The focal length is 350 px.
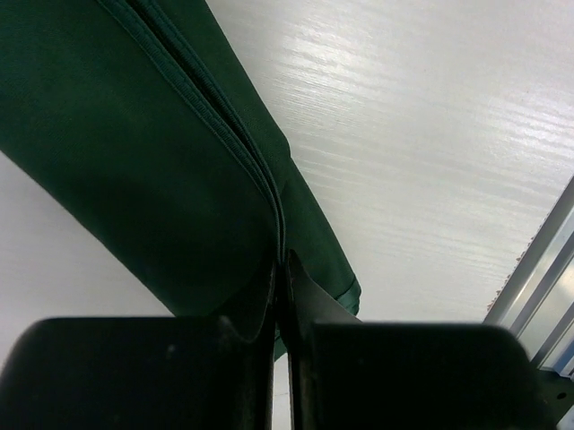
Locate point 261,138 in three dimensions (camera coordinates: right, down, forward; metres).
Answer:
(-0.010, -0.028, 0.127)

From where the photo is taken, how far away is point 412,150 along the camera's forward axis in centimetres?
15.2

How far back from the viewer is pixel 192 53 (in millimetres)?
113

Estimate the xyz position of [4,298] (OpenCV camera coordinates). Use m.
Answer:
(-0.129, 0.037, 0.158)

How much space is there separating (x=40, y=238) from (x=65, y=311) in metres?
0.039

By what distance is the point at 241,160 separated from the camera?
0.127m

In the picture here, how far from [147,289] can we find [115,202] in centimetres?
5.3

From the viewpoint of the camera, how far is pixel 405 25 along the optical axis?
13.1 cm

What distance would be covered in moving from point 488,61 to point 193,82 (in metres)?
0.116

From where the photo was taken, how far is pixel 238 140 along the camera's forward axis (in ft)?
0.409

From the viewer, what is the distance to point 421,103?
0.473 feet

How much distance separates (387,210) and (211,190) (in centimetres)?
8.2

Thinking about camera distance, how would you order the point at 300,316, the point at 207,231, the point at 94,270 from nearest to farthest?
1. the point at 300,316
2. the point at 207,231
3. the point at 94,270

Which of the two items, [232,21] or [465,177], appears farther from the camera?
[465,177]

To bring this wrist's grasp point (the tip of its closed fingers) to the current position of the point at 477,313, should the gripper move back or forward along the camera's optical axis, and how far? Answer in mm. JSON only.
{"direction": "forward", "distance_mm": 48}

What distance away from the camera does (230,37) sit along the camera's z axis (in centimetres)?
12.5

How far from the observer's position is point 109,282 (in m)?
0.161

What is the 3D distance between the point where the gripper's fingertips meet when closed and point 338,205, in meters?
0.036

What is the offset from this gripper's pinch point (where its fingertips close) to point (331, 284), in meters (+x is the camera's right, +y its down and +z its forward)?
(0.023, 0.012, 0.006)

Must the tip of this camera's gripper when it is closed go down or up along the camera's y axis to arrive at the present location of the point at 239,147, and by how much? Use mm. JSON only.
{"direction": "up", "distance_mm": 43}

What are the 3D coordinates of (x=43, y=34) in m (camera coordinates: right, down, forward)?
(-0.076, -0.057, 0.109)

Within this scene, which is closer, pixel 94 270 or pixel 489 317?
pixel 94 270

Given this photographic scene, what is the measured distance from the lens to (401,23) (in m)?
0.131

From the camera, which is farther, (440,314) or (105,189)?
(440,314)

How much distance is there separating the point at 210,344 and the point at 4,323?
7.25 inches

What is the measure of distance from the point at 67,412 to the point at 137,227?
0.113m

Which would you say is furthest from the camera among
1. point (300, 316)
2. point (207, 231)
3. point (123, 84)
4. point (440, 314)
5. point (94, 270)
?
point (440, 314)
